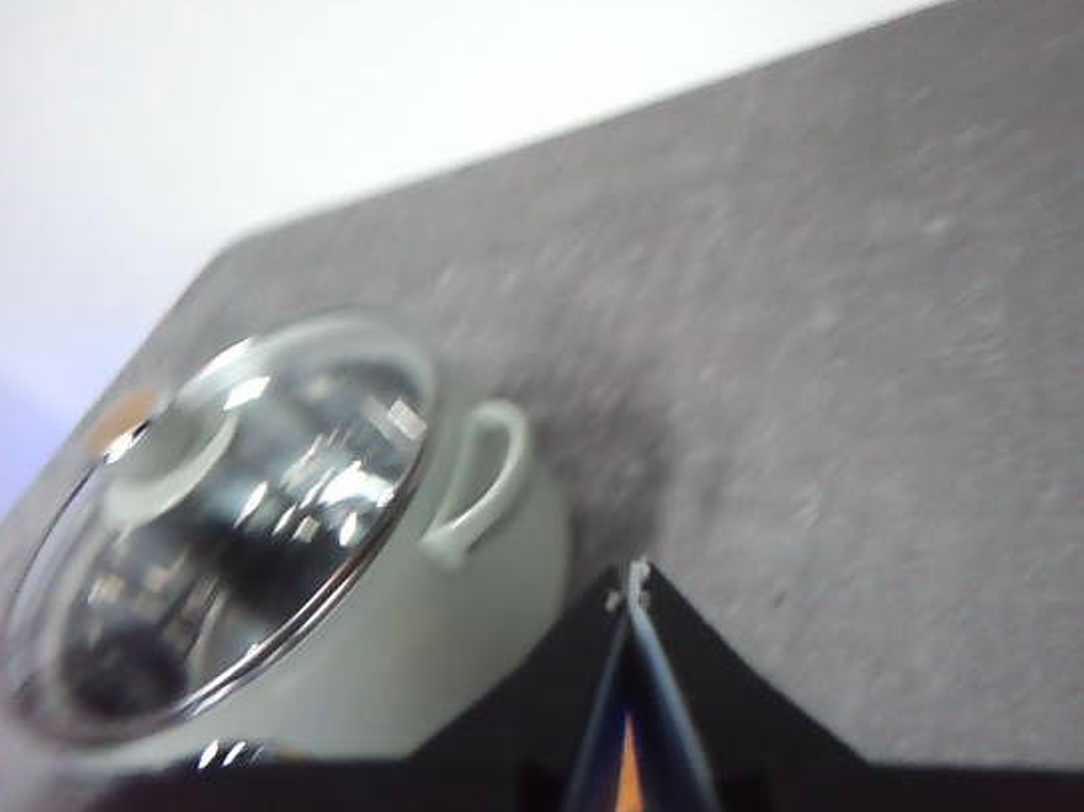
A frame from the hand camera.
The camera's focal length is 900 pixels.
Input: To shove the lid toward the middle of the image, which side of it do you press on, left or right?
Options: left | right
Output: left
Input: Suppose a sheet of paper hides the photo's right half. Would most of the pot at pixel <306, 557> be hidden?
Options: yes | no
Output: no
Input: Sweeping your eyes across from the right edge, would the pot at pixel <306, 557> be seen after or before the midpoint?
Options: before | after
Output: after
